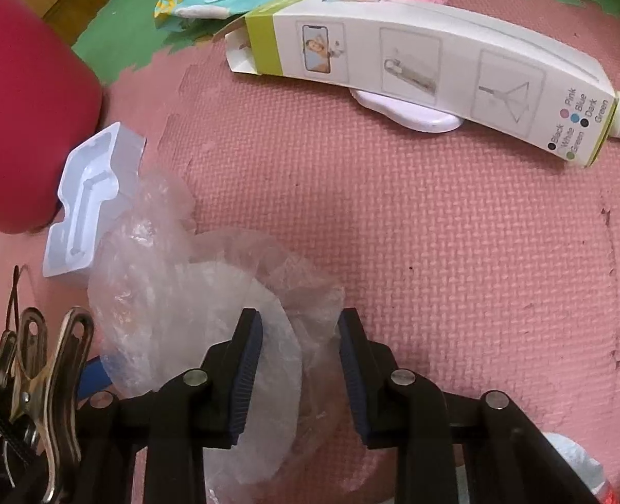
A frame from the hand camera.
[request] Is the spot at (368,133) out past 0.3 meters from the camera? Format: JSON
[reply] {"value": false}
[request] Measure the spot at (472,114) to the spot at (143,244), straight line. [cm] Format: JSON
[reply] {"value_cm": 17.0}
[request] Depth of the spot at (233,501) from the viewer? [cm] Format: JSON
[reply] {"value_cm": 11.2}
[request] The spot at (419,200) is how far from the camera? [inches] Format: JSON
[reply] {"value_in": 5.4}
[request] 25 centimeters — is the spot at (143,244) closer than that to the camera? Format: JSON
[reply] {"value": true}
